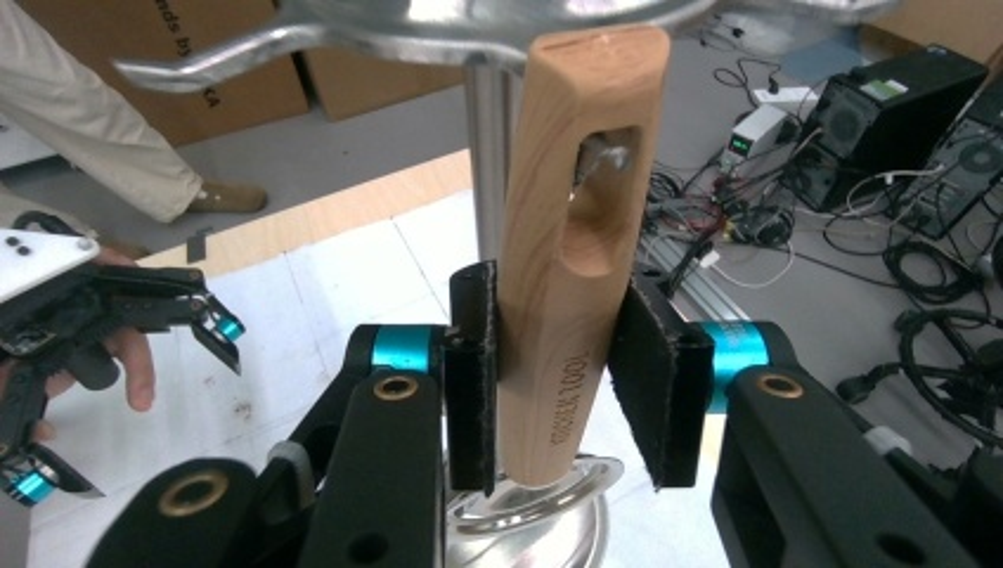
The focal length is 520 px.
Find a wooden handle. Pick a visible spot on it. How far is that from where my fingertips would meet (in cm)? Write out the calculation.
Where the fingertips would meet: pixel (541, 313), depth ≈ 11.2 cm
Wooden handle: pixel (594, 67), depth ≈ 6.6 cm
Forward = object depth − fingertip depth = 6.6 − 11.2 = -4.6 cm
Right of the fingertips ≈ 0.3 cm
Down from the fingertips ≈ -3.4 cm
Total distance = √(forward² + right² + down²) = √((-4.6)² + 0.3² + (-3.4)²) = 5.7 cm
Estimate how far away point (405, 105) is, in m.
1.905
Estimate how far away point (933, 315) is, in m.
1.141
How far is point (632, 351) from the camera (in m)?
0.091
